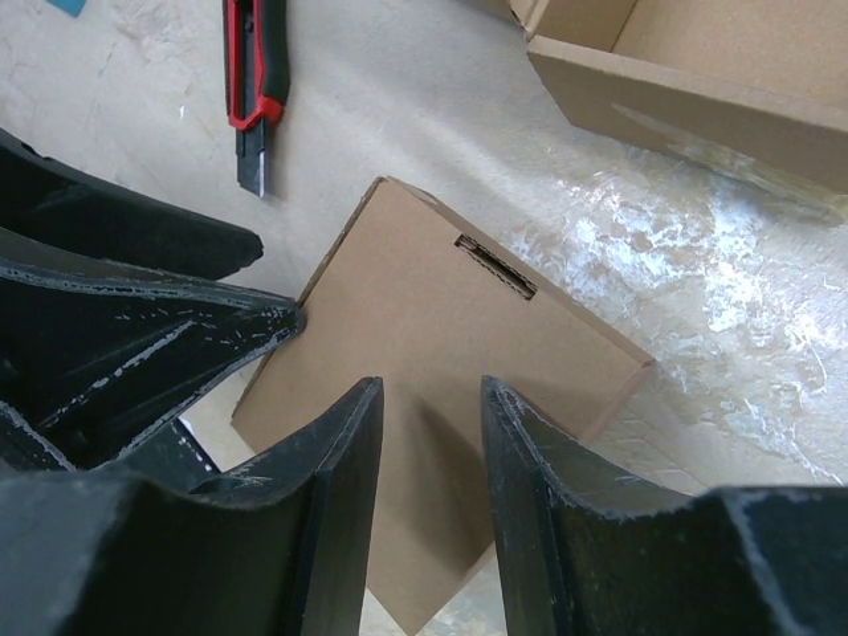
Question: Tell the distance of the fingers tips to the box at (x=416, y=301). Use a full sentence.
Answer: Distance from the claw tips to the box at (x=416, y=301) is estimated at 31 millimetres.

